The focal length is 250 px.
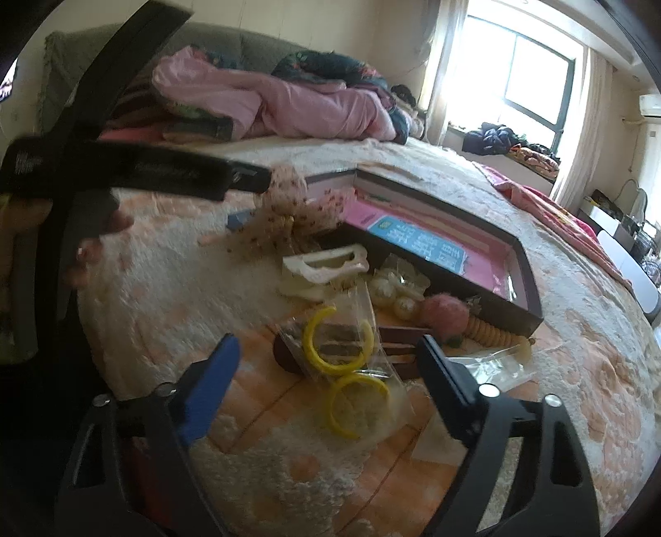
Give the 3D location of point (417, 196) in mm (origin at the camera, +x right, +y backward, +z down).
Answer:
(146, -383, -122)

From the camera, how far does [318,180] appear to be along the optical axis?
1.116 ft

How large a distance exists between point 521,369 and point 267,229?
215 mm

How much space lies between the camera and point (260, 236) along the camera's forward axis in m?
0.192

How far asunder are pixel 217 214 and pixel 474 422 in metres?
0.291

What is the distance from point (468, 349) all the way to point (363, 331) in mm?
100

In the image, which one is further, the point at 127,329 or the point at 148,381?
the point at 127,329

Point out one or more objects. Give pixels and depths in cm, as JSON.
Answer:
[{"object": "pink pom-pom", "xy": [444, 316], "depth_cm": 16.0}, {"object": "brown clip", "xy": [397, 343], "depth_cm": 14.9}]

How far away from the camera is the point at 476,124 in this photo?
227.9 cm

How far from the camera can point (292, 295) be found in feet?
0.593

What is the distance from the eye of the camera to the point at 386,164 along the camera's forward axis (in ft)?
2.022

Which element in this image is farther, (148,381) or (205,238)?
(205,238)

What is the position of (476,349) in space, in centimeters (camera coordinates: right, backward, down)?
(11.6, -16.7, 6.1)

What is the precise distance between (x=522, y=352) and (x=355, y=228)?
170 mm

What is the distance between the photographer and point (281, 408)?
121 mm

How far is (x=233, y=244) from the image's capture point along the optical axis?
197mm

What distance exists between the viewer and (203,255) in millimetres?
204

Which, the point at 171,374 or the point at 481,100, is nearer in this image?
the point at 171,374
